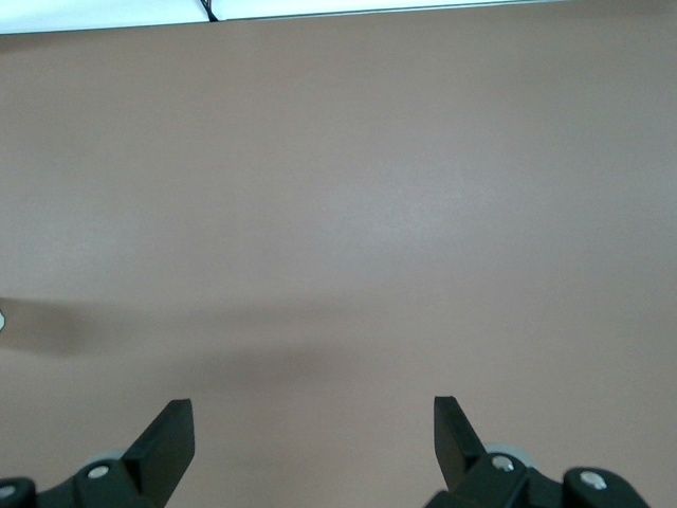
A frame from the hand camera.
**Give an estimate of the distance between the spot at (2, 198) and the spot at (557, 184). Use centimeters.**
83.3 cm

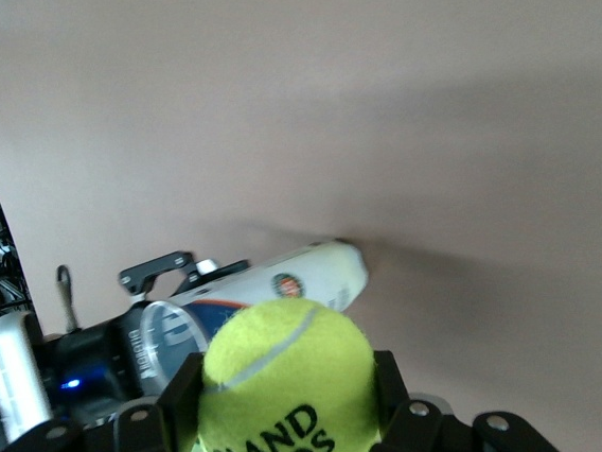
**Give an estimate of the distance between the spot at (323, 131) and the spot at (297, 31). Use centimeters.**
9.9 cm

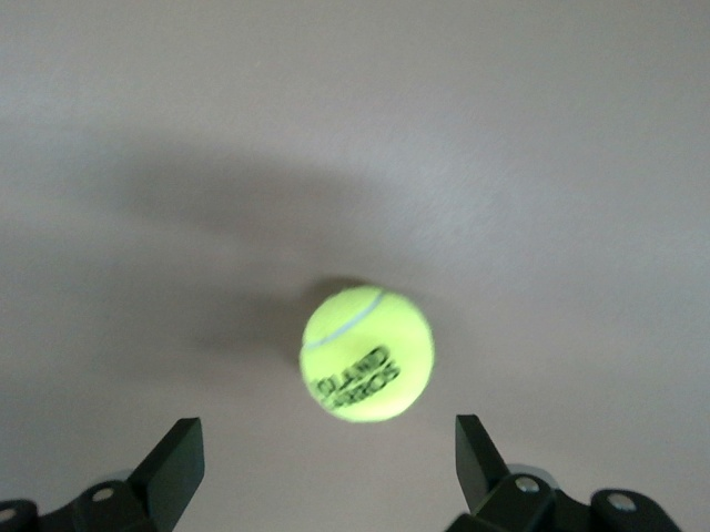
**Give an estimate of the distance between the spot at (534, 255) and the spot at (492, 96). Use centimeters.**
9.3 cm

